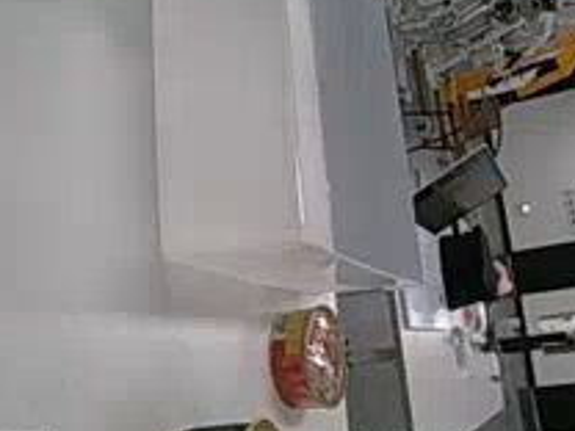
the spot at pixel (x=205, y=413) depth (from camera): 34.5 cm
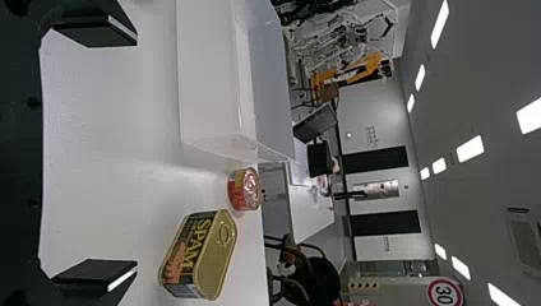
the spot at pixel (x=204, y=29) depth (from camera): 35.5 cm
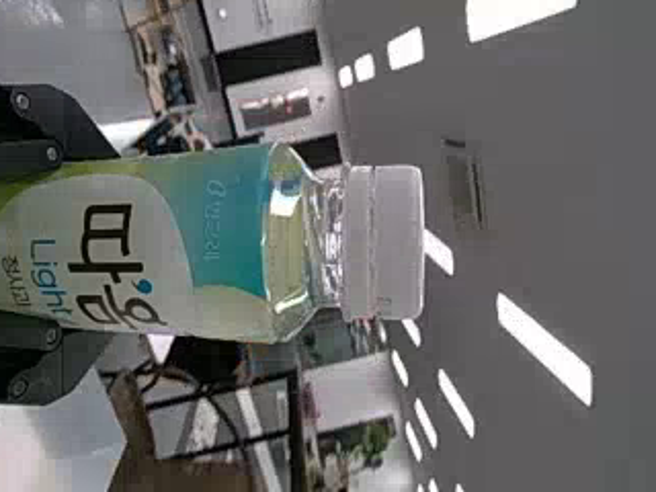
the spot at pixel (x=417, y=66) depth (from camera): 475.0 cm
